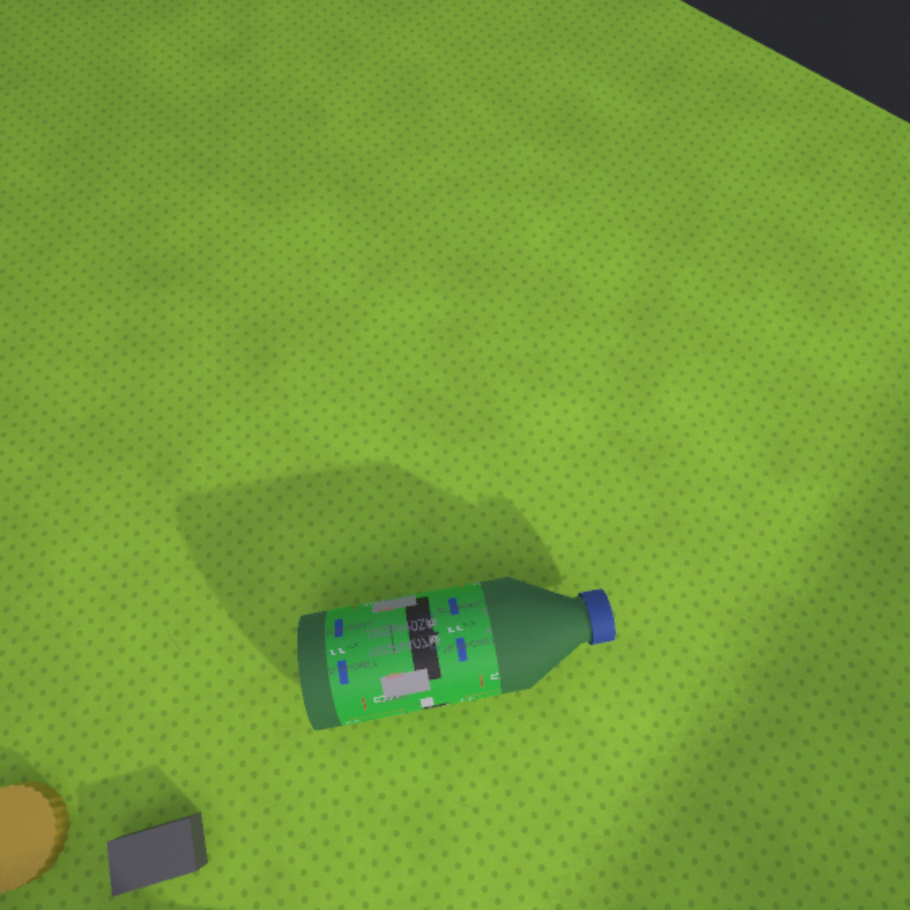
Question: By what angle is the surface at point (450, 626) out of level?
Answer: 14 degrees

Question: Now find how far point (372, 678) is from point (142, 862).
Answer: 161 millimeters

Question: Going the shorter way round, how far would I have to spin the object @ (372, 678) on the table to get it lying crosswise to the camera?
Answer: 11 degrees

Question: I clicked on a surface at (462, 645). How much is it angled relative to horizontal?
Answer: 7 degrees

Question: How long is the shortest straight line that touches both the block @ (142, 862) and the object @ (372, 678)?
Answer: 83 millimeters

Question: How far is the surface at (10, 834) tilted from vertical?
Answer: 90 degrees

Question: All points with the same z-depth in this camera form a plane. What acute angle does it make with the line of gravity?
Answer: 71 degrees

